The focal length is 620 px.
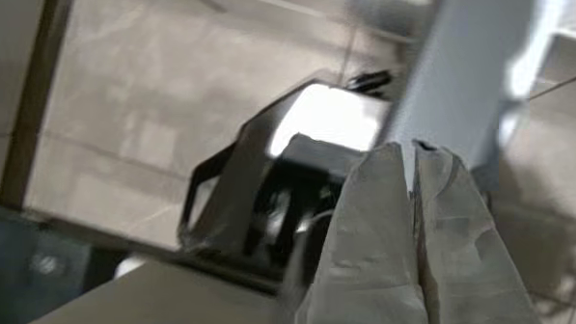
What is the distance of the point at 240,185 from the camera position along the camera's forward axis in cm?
110.0

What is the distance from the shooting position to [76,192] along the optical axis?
147.5cm

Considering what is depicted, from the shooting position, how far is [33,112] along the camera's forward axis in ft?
4.690

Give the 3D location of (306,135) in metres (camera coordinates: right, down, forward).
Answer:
(0.034, -0.044, 1.067)

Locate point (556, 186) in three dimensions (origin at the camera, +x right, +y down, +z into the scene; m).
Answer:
(0.516, 0.047, 1.145)

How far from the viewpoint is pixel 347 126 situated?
40.99 inches

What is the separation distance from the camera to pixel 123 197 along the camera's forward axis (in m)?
1.449

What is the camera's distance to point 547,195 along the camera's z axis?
3.773 feet

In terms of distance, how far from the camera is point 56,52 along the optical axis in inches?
55.01

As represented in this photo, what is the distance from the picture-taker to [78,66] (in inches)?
55.42

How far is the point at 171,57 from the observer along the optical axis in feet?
4.442

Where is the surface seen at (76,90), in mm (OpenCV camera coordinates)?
(-458, -154, 1417)

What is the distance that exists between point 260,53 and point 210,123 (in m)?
0.197
